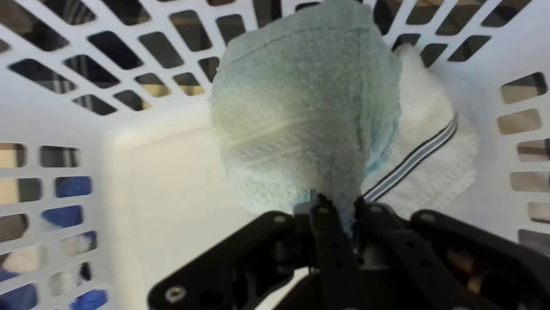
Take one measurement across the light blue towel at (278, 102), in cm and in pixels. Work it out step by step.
Physical span ~ 9.8 cm
Endpoints: (212, 91), (396, 122)
Span in the image = sqrt((396 - 212)**2 + (122 - 91)**2) = 187 px
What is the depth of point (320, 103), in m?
0.14
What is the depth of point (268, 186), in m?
0.16
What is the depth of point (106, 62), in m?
0.28
